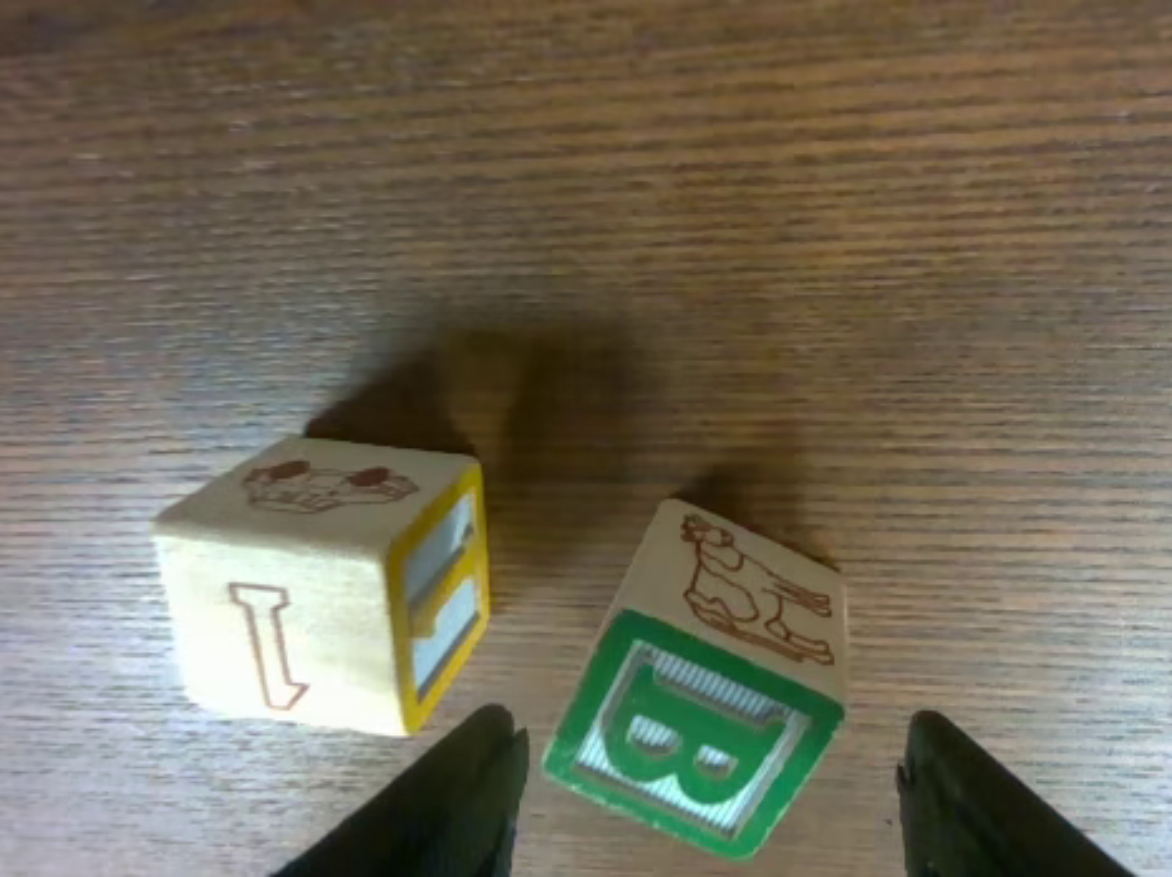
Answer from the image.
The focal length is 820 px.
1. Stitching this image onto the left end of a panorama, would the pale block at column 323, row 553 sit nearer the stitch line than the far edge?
no
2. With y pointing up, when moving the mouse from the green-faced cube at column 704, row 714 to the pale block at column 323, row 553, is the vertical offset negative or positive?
positive
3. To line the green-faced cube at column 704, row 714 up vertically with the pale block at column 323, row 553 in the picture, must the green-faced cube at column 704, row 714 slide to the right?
no
